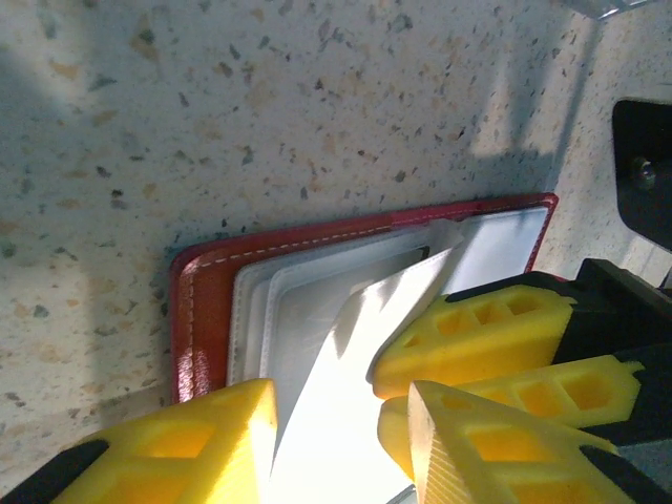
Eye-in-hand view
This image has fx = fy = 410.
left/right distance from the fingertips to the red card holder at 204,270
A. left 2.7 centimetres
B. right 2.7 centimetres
A
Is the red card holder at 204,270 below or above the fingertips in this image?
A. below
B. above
B
